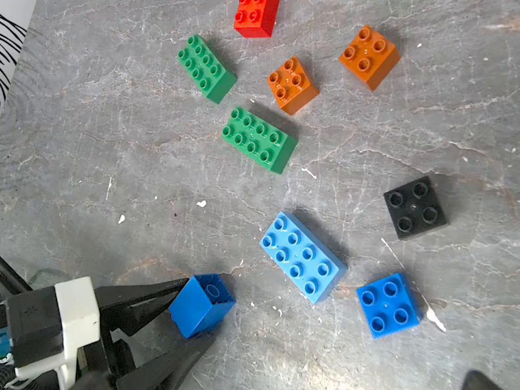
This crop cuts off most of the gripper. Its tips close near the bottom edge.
<question>How far is it, along the gripper's heading, from the fingertips to the black square? Answer in a sentence.</question>
<answer>Counting only the direction the gripper points, the black square is ahead of the jaw tips by 14.3 cm.</answer>
<question>Is the robot's tool lined up with the black square, allowing 5 cm of error? True or false?</question>
<answer>false</answer>
